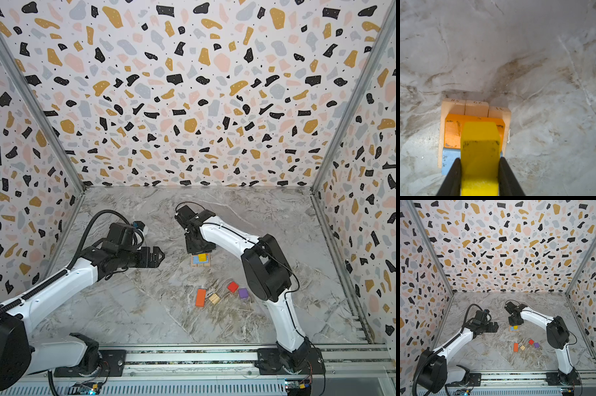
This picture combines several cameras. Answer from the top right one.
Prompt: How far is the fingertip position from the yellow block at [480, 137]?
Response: Approximately 0.024 meters

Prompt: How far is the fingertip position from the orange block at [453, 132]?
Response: Approximately 0.037 meters

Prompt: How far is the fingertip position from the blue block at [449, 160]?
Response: Approximately 0.040 meters

